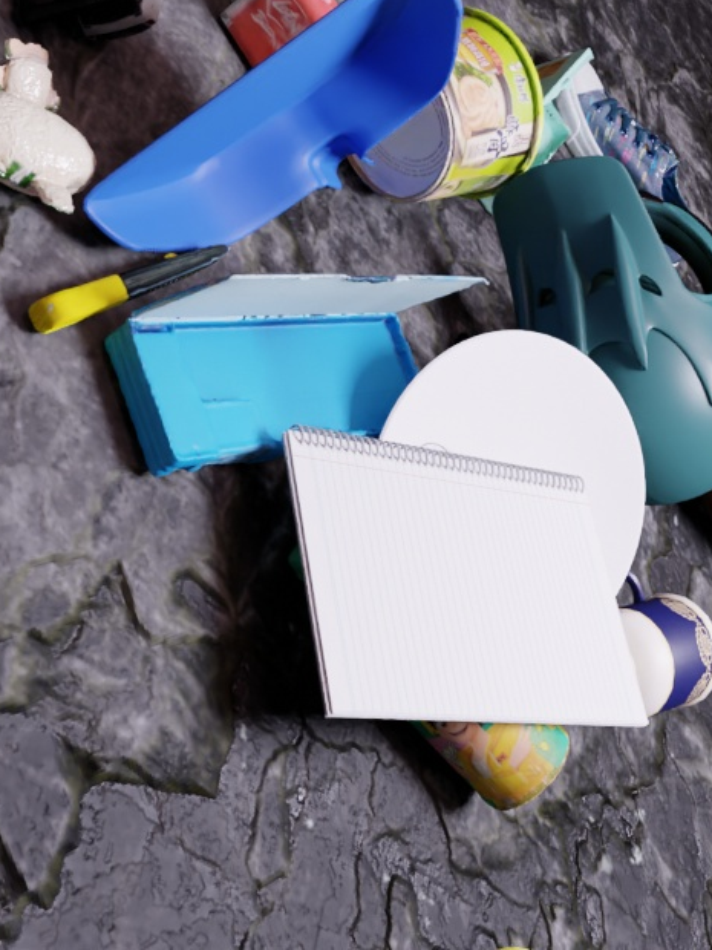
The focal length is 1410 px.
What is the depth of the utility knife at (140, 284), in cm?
83.2
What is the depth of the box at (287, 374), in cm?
86.3
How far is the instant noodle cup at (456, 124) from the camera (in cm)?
105.1
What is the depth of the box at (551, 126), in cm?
122.7
